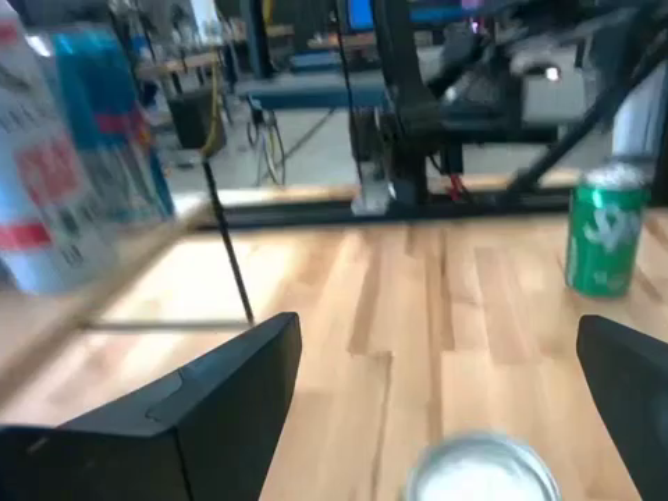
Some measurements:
In this image, the depth of the green can located at (610, 199) is roughly forty centimetres.
The estimated length of the green can located at (610, 199) is thirteen centimetres.
